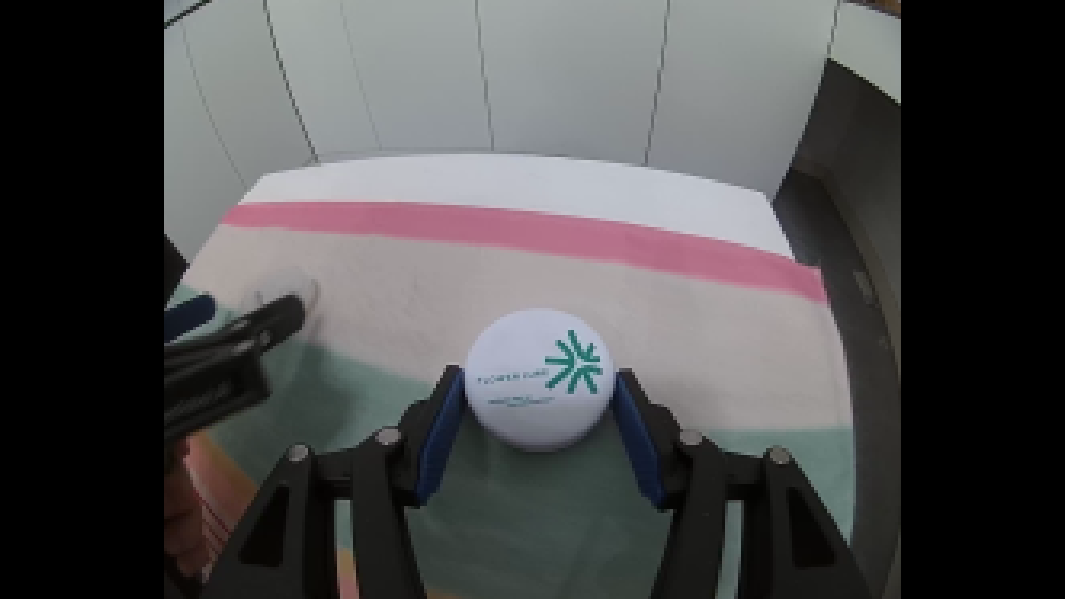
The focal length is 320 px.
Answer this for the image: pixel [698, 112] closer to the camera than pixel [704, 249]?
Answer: no
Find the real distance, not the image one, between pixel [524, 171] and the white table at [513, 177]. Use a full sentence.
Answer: The direct distance between pixel [524, 171] and the white table at [513, 177] works out to 0.9 centimeters.
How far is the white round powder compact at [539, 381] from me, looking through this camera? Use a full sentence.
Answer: From the look of it, the white round powder compact at [539, 381] is 10.4 centimeters from the camera.
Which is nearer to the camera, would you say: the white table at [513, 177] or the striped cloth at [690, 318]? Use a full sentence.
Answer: Weighing the white table at [513, 177] against the striped cloth at [690, 318] for camera distance, the nearer is the striped cloth.
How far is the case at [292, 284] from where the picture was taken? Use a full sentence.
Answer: In camera coordinates, the case at [292, 284] has a depth of 14.3 centimeters.
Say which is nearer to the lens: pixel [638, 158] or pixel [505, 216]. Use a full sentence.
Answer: Of pixel [638, 158] and pixel [505, 216], the one in front from the camera's view is pixel [505, 216].
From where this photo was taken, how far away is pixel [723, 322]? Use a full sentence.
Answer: From the lens, pixel [723, 322] is about 12.1 centimeters away.
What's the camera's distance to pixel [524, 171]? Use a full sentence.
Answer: From the look of it, pixel [524, 171] is 18.6 centimeters from the camera.
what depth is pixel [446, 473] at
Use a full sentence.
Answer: Relative to the camera, pixel [446, 473] sits at a depth of 9.7 centimeters.
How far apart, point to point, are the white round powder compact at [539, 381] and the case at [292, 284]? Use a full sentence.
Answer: Taking depth into account, the white round powder compact at [539, 381] and the case at [292, 284] are 14.6 centimeters apart.
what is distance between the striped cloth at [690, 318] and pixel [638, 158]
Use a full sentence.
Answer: The vector from the striped cloth at [690, 318] to pixel [638, 158] has a length of 83.9 centimeters.
